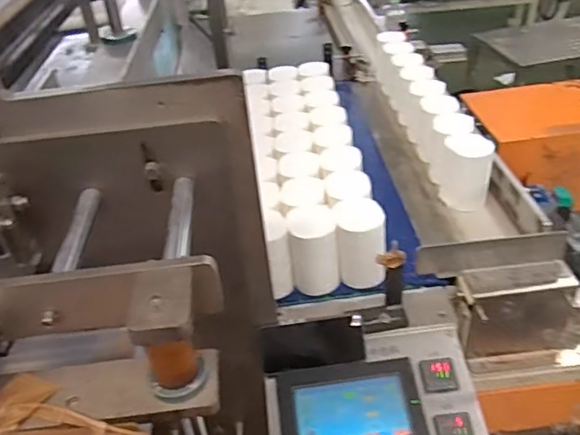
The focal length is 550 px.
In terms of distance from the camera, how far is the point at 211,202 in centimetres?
69.2

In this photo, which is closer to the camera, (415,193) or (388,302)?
(388,302)

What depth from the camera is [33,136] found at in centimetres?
61.6

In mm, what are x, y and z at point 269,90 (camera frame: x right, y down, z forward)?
(-54, -327, 1422)

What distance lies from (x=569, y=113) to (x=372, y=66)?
1.993ft

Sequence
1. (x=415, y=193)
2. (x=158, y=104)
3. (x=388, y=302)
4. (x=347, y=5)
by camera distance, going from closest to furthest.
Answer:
(x=158, y=104) < (x=388, y=302) < (x=415, y=193) < (x=347, y=5)

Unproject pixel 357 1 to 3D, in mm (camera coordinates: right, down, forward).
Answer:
(288, -924, 2363)

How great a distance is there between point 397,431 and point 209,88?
1.739 feet

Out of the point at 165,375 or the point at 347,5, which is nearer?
the point at 165,375

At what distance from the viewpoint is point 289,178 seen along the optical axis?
1058 mm

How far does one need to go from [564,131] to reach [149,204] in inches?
36.72

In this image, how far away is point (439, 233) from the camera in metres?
1.042

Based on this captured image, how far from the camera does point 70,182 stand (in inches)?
27.16

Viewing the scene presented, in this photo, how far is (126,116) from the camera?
0.626 meters

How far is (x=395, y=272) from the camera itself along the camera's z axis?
2.841ft

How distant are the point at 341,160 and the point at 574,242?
1.574ft

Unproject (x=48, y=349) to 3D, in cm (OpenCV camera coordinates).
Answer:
(-31.2, 17.0, 71.3)

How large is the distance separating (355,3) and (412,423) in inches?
77.77

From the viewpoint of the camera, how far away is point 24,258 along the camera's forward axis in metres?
0.669

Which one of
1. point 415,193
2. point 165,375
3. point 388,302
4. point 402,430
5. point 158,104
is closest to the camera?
point 165,375

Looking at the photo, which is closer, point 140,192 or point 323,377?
point 140,192

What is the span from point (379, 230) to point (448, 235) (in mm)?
185

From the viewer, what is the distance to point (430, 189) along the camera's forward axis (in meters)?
1.192
